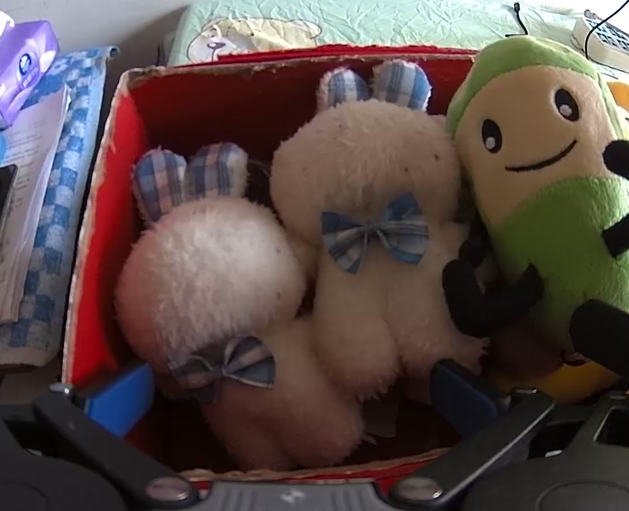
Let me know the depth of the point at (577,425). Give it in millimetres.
79 mm
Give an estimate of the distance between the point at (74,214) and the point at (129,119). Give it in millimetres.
188 mm
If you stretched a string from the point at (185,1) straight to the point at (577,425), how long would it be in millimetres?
630 mm
